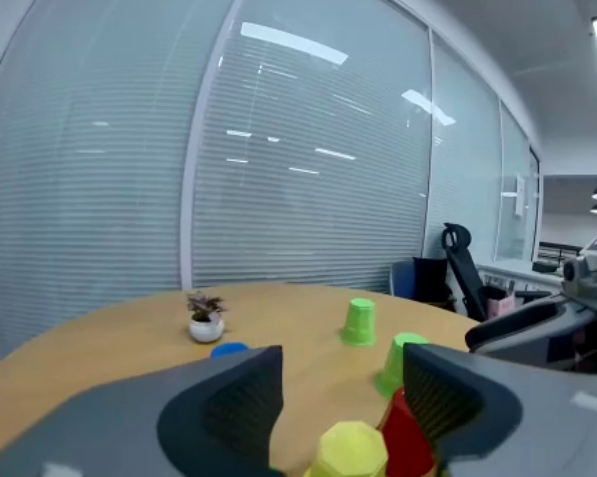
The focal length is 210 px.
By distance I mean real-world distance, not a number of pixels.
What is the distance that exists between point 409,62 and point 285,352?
4.740ft

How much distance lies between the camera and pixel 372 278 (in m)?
0.912

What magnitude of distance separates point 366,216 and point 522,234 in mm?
2472

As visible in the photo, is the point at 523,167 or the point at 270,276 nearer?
the point at 270,276

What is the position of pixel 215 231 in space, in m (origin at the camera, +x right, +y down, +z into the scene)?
(-0.280, -0.024, 0.707)

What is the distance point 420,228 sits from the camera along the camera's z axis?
3.215 ft

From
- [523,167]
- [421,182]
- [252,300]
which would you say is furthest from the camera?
[523,167]

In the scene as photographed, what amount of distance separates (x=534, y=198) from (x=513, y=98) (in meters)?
1.503

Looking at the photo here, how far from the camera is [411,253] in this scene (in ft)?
3.209

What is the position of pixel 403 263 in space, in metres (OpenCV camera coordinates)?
(0.497, 0.118, 0.895)

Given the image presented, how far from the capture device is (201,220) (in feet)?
2.267

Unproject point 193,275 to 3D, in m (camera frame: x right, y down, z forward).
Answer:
(-0.358, 0.121, 0.693)

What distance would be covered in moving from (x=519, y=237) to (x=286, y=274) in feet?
8.884

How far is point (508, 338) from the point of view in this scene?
8.8 centimetres

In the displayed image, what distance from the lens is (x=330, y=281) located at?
849mm

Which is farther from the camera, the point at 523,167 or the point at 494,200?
the point at 523,167

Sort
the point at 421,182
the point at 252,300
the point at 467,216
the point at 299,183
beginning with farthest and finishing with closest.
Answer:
the point at 467,216, the point at 421,182, the point at 299,183, the point at 252,300

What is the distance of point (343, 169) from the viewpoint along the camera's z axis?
2.685 ft

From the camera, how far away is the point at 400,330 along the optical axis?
0.398 metres

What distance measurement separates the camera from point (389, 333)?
0.390 m

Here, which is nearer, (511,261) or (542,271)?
(542,271)

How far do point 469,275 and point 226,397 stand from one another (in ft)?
3.902

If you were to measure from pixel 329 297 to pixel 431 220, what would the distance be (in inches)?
31.25
